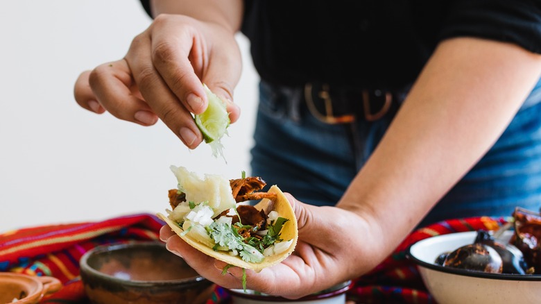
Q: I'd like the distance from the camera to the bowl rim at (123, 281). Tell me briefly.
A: Close to 713 millimetres.
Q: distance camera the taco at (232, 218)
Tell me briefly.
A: Somewhere near 716 millimetres.
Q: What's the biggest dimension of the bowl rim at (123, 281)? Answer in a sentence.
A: I make the bowl rim at (123, 281) about 109 millimetres.
